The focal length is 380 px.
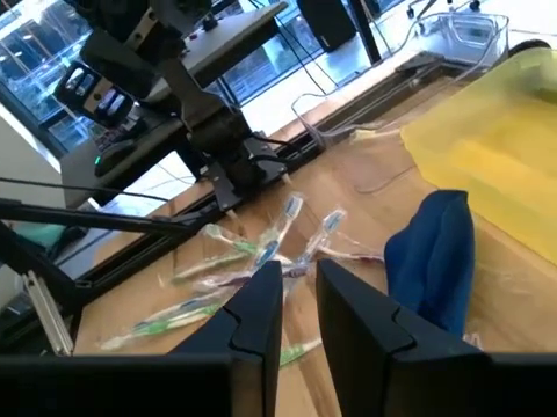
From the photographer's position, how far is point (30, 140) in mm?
3089

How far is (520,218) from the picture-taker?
315 mm

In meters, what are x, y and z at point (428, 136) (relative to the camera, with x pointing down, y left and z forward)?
(-0.087, -0.179, 0.452)

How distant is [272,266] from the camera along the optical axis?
9.8 cm

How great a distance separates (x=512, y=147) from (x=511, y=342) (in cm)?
23.8

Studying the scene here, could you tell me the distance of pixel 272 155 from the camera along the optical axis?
62.8cm

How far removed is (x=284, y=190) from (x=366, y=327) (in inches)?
20.77

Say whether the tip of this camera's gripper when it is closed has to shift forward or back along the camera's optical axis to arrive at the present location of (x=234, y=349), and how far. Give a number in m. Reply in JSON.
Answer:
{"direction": "back", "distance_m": 0.051}

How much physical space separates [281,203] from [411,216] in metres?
0.204

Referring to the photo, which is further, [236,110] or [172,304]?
[236,110]

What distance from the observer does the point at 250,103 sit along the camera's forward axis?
360.5 centimetres

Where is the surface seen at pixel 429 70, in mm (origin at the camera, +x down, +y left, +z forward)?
(-228, -248, 620)

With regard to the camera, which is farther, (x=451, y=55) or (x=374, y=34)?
(x=374, y=34)

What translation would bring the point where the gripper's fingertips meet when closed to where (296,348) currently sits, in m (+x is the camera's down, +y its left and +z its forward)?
(0.118, -0.010, 0.258)

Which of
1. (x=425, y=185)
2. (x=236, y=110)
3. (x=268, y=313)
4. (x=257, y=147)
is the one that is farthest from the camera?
(x=257, y=147)

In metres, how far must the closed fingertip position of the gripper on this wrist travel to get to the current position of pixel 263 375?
0.050

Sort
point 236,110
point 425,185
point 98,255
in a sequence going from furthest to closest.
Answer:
point 98,255, point 236,110, point 425,185

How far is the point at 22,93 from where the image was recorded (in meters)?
3.075

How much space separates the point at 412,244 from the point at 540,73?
281mm

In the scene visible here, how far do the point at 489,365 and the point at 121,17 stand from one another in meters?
0.356

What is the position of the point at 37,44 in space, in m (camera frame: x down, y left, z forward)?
(-1.339, 1.966, 2.977)

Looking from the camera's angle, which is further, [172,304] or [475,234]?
[172,304]

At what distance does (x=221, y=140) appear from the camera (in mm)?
559

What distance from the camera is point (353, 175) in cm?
53.5

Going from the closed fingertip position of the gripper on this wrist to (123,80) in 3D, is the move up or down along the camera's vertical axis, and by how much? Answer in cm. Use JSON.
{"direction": "up", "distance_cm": 12.7}

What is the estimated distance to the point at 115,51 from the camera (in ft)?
1.007

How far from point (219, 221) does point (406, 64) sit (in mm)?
430
